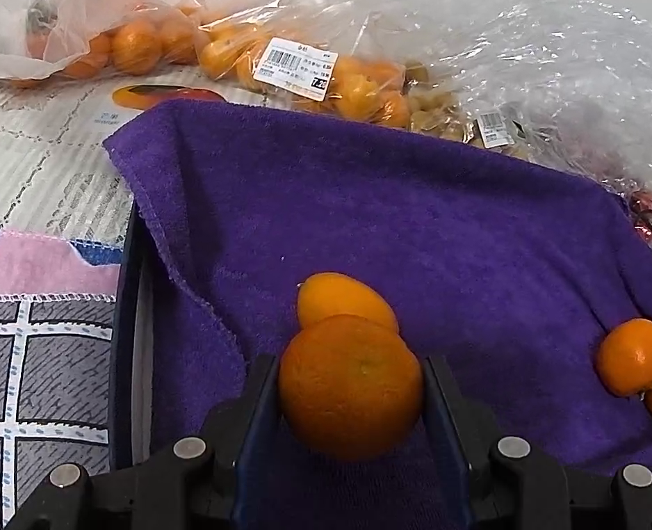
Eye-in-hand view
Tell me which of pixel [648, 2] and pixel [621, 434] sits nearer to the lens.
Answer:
pixel [621, 434]
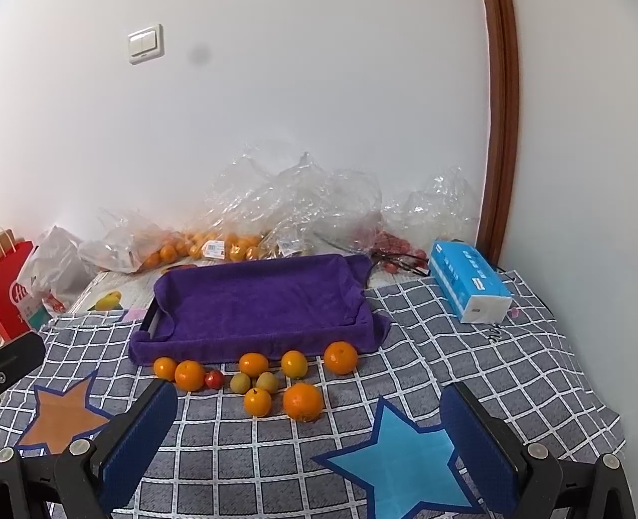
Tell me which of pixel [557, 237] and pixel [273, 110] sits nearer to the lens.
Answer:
pixel [557, 237]
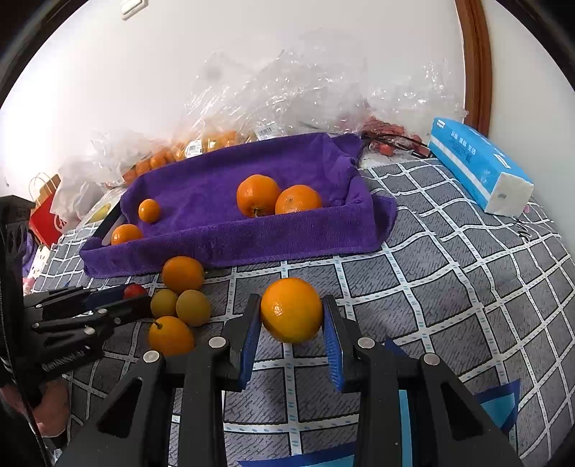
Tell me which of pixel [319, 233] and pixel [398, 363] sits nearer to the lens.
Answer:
pixel [398, 363]
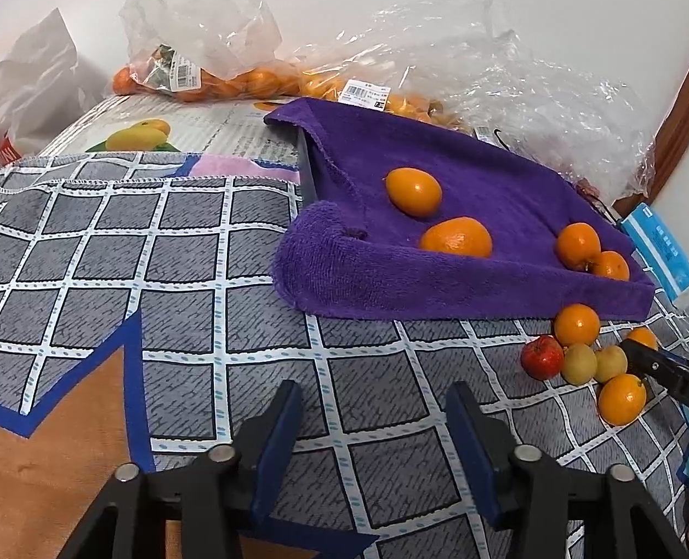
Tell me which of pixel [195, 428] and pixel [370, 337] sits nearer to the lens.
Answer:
pixel [195, 428]
